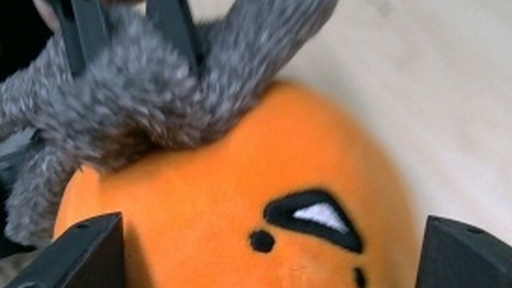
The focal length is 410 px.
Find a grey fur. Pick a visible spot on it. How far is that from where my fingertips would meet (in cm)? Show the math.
Where the fingertips would meet: pixel (263, 231), depth ≈ 11.2 cm
Grey fur: pixel (137, 107), depth ≈ 11.7 cm
Ahead = object depth − fingertip depth = 11.7 − 11.2 = 0.5 cm
Right of the fingertips ≈ -3.6 cm
Down from the fingertips ≈ -3.5 cm
Straight-line distance = √(ahead² + right² + down²) = √(0.5² + (-3.6)² + (-3.5)²) = 5.0 cm
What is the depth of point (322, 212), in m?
0.120
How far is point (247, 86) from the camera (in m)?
0.128
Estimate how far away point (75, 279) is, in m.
0.069
